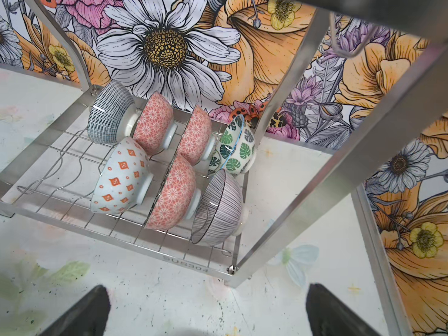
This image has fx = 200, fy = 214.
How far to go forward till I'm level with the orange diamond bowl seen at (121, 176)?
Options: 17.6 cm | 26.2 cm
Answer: 17.6 cm
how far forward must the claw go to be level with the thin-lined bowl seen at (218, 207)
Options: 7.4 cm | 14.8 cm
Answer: 14.8 cm
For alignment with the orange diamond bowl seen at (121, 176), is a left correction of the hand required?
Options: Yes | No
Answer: Yes
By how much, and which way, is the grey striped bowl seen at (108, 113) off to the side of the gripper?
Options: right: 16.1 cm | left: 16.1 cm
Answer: left: 16.1 cm
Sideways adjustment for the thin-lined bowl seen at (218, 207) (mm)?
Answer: right: 16 mm
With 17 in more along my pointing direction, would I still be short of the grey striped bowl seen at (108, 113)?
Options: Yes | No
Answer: No
